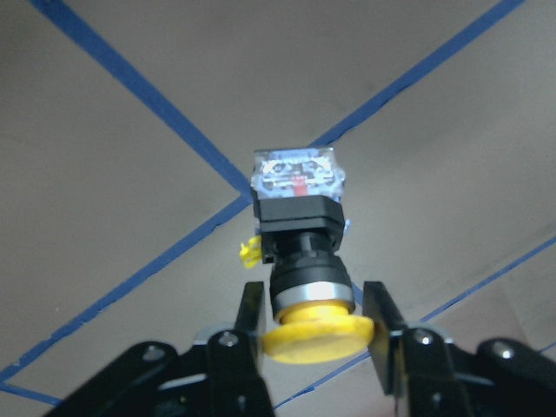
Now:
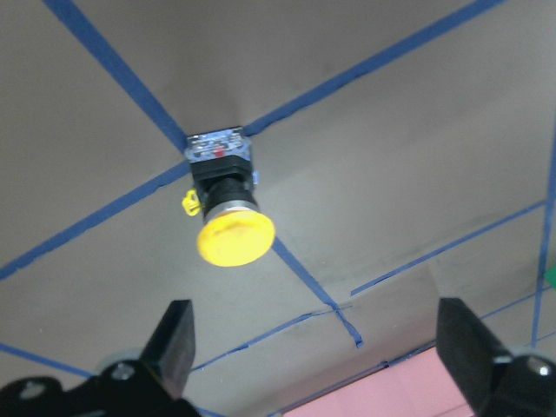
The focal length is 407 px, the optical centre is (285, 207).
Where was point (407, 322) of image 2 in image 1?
hidden
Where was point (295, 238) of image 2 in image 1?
[358, 267]
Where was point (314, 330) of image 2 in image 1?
hidden
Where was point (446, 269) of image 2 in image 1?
[520, 286]
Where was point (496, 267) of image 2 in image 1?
out of view
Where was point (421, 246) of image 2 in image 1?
[492, 263]
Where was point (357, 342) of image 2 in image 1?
hidden
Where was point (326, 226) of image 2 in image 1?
[390, 251]
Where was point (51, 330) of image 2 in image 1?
hidden
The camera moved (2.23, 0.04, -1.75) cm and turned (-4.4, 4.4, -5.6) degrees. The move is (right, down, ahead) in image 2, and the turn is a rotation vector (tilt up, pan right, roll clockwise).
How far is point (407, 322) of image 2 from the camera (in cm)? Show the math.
Match in image 1: hidden, so can't triangulate
Estimated depth ≈ 55.8 cm
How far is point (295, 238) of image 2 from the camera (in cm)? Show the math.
Match in image 1: (358, 267)
Lens distortion: small
Without the rotation = (358, 267) rotated by (4.4, -4.4, 5.6) degrees = (321, 240)
Disparity in x = 321 - 295 = 26 px
Pixels from centre = 321 - 285 = 36 px
Depth = (focal length × move right - pixels from centre × move ahead) / disparity = (407 × 2.23 - 36 × (-1.75)) / 26 = (907.61 - (-63)) / 26 = 970.61 / 26 = 37.3 cm
